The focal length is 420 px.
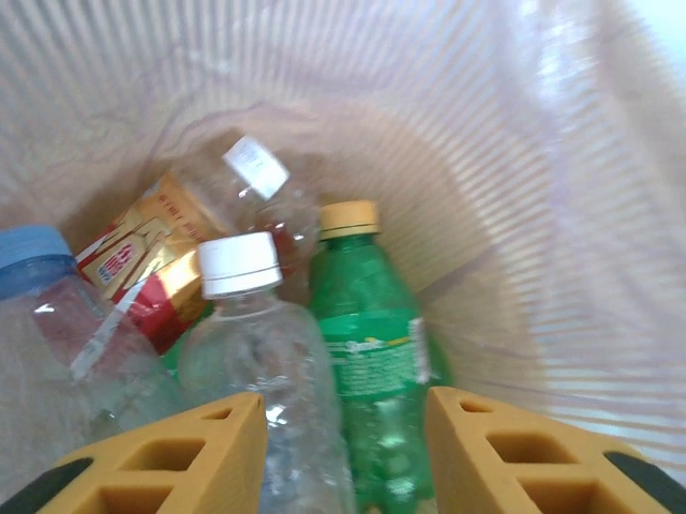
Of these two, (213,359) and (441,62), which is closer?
(213,359)

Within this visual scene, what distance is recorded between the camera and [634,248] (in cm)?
16.3

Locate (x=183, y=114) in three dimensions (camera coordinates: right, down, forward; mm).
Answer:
(-68, -62, 184)

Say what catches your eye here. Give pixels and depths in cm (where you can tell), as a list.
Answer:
- clear bottle (252,332)
- blue-capped bottle (48,320): 14.6 cm
- green bottle (369,353): 19.4 cm
- snack wrapper (161,241): 18.6 cm

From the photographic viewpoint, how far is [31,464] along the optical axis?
0.12 metres

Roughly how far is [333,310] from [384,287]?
1.10 inches

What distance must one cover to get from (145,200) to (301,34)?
10.0 centimetres

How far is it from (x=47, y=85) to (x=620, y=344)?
23.8 cm

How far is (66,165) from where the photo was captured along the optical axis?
169 millimetres

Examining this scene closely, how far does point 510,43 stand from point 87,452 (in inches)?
7.39

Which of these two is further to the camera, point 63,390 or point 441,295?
point 441,295

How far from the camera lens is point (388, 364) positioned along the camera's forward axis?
0.20 metres

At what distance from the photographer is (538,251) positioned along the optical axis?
20.7 centimetres

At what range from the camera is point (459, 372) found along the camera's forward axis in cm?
27.4

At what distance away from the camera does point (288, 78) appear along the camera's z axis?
0.19 meters

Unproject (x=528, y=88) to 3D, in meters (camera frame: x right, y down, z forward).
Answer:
(0.080, -0.070, 0.175)

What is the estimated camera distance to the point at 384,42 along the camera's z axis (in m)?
0.17

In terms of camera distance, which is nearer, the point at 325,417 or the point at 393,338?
the point at 325,417
